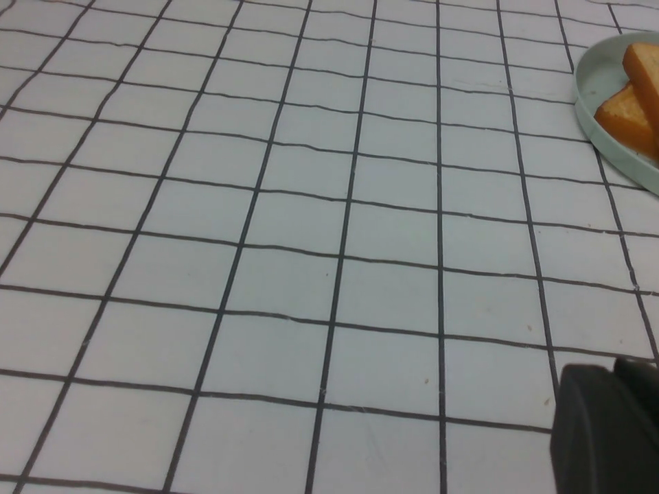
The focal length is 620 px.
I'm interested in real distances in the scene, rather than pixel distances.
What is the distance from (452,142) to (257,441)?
212 mm

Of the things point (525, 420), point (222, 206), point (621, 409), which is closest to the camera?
point (621, 409)

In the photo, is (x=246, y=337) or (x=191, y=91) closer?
(x=246, y=337)

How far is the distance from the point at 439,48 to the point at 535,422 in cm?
28.4

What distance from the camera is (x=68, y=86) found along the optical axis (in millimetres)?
372

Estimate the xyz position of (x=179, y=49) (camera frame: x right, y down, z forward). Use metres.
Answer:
(-0.096, -0.127, 0.408)

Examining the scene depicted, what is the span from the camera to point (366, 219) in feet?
1.028

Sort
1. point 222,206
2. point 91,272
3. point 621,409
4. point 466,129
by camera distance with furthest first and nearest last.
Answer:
point 466,129 > point 222,206 > point 91,272 > point 621,409

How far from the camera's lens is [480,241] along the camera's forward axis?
0.308 metres

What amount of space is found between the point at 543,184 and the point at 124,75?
255 millimetres

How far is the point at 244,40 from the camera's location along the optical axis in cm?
42.1

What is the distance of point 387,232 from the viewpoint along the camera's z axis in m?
0.308

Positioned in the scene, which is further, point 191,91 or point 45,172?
point 191,91

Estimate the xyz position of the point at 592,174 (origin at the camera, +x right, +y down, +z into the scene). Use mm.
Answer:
(151, -42, 350)

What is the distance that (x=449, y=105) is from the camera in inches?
15.24

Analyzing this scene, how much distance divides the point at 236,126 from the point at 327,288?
0.127m

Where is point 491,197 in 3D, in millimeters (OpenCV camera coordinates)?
(87, -27, 331)

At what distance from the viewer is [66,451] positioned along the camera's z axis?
22.5 cm

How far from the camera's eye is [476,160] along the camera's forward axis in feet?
1.156

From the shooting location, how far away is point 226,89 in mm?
381

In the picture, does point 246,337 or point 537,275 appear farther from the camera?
point 537,275

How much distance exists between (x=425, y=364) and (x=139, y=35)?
11.57 inches

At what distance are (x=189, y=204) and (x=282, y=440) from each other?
0.438ft
